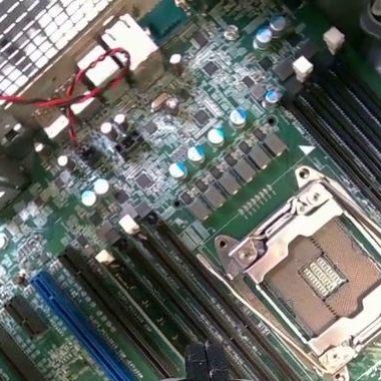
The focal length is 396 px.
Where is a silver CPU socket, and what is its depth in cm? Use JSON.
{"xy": [327, 285], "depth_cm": 20.5}
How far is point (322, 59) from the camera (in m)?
0.190
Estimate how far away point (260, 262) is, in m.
0.200
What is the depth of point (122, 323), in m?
0.206
